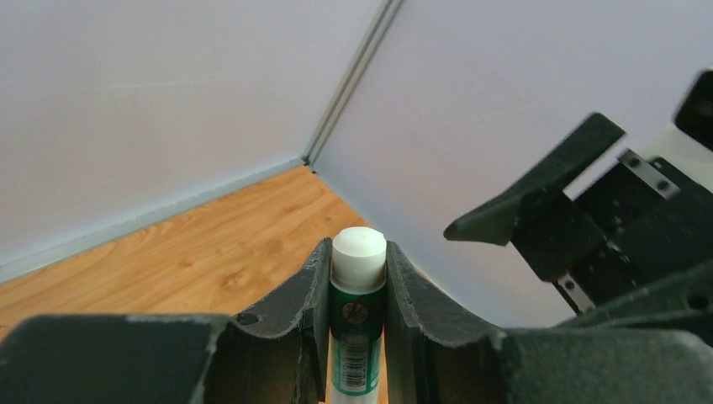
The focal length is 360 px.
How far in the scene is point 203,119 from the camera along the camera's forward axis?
0.552m

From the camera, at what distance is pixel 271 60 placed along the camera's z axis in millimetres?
585

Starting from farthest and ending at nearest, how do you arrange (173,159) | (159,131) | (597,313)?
(173,159)
(159,131)
(597,313)

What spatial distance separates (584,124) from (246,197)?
0.626 meters

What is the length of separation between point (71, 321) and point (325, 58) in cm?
73.7

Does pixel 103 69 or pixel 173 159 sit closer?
pixel 103 69

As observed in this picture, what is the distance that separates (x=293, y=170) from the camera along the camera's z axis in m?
0.861

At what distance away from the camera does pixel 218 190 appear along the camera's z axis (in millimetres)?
701

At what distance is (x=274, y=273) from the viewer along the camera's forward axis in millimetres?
628

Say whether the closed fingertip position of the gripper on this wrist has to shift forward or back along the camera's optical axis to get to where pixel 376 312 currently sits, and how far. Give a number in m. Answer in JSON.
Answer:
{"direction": "back", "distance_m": 0.025}

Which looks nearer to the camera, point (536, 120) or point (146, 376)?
point (146, 376)

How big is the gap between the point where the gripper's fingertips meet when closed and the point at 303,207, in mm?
651

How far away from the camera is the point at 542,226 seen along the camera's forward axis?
9.54 inches

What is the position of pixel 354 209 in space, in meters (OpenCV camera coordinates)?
(-0.023, 0.012, 0.955)

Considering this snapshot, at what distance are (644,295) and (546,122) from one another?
1.905 feet

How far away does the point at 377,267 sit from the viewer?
0.387 feet

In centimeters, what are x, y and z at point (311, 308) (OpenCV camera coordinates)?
(-1.1, 2.3, 8.1)

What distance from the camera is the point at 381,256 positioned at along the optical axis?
0.388 feet

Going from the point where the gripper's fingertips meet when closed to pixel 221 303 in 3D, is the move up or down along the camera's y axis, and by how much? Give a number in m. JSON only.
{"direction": "down", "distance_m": 0.129}

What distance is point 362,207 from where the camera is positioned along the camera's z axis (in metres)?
0.941

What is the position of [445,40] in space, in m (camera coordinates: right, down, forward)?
(0.162, -0.324, 0.712)

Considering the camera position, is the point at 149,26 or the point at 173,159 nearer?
the point at 149,26

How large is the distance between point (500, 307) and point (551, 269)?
676 millimetres

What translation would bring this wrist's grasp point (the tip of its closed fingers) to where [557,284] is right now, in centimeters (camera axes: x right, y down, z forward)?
(13.0, 3.4, 8.9)

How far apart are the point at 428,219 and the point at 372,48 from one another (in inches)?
15.83

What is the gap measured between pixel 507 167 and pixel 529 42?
0.233 m

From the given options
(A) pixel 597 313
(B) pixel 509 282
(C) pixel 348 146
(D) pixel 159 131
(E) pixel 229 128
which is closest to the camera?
(A) pixel 597 313
